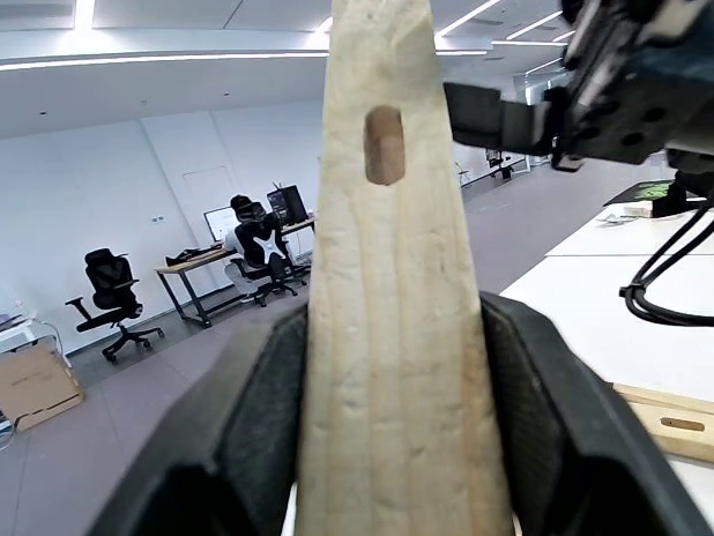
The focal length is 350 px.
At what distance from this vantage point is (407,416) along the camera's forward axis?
0.07m

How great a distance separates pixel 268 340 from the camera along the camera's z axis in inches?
2.69

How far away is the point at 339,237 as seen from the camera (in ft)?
0.30

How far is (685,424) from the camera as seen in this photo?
0.27 m

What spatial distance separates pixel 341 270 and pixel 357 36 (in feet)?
0.26

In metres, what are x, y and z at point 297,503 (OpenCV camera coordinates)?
(-0.012, 0.048, 0.070)

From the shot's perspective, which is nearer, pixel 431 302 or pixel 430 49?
pixel 431 302

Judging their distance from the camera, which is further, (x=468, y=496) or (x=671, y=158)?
(x=671, y=158)

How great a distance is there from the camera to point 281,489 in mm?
65

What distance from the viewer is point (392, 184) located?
95 millimetres

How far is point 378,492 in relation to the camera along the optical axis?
2.64 inches

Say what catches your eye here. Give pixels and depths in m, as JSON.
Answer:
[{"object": "leg", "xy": [388, 283], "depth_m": 0.084}]

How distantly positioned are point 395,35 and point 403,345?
9.9 centimetres

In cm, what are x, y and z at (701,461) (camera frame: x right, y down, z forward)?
(27.5, 15.4, 25.4)

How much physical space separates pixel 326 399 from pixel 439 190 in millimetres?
59

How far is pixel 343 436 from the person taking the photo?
0.232 ft

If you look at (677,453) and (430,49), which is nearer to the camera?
(430,49)

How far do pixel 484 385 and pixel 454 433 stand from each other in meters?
0.01
